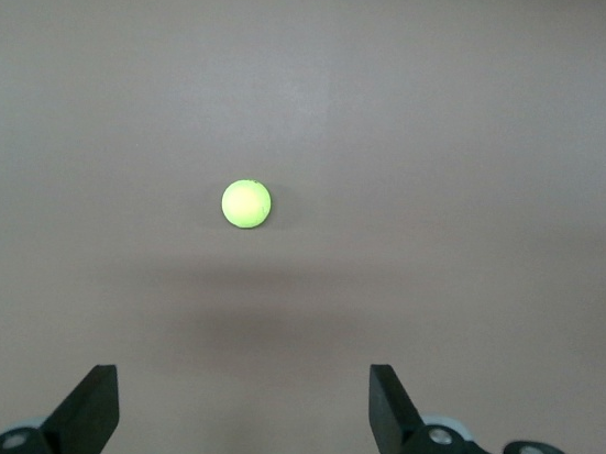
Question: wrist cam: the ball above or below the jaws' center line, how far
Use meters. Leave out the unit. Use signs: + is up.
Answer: 0.034

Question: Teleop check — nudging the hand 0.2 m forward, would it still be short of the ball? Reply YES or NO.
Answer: YES.

